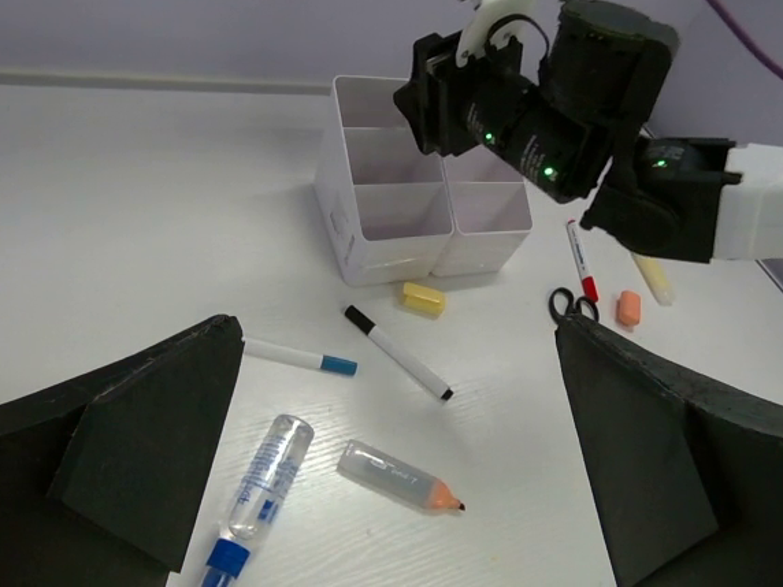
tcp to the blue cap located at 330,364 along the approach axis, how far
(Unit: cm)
approx. 14 cm
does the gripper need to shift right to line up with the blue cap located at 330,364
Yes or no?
no
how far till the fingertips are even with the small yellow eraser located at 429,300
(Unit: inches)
approx. 9 in
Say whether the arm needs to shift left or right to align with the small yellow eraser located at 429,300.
right
